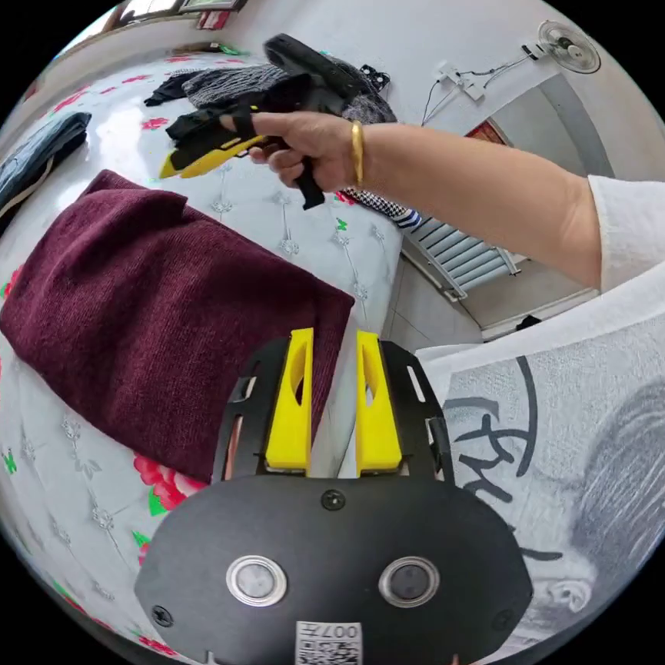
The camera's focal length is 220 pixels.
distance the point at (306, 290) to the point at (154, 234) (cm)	20.9
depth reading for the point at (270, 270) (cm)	25.4
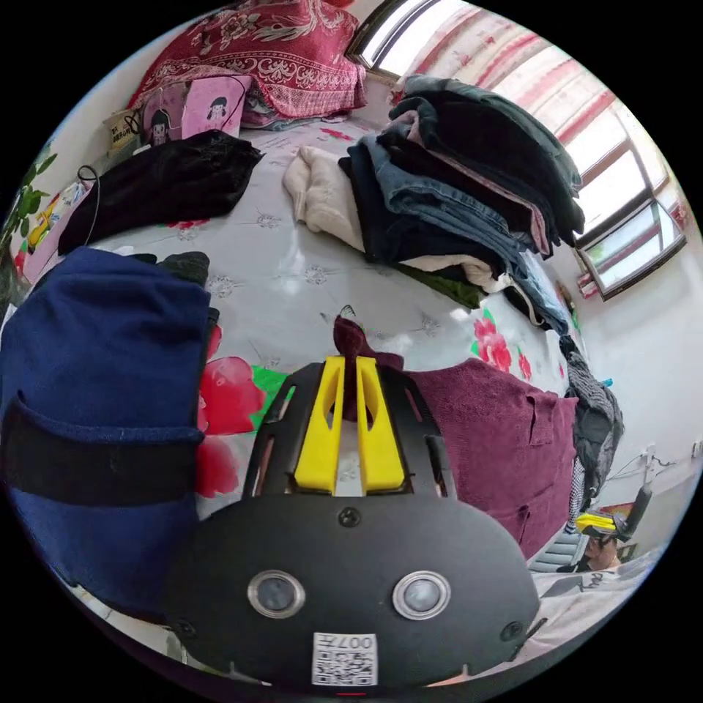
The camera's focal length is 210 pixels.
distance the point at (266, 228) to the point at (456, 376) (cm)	37.2
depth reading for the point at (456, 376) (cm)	30.3
